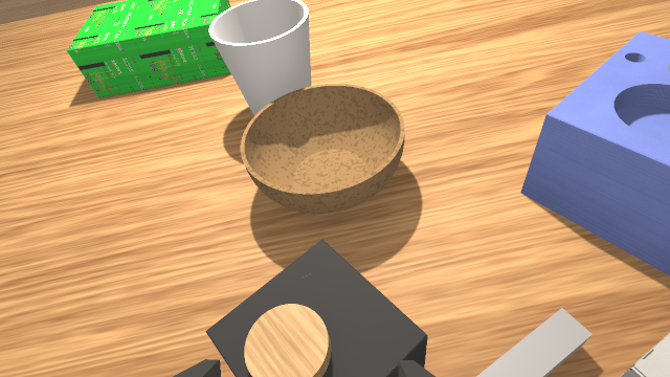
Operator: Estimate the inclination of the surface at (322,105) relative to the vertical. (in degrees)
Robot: 15°
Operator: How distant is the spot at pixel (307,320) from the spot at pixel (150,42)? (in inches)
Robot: 12.9 inches
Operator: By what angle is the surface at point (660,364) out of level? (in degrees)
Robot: 0°
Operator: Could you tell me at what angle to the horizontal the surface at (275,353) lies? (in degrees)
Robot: 0°
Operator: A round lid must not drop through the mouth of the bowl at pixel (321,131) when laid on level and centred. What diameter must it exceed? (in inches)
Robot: 4.0 inches
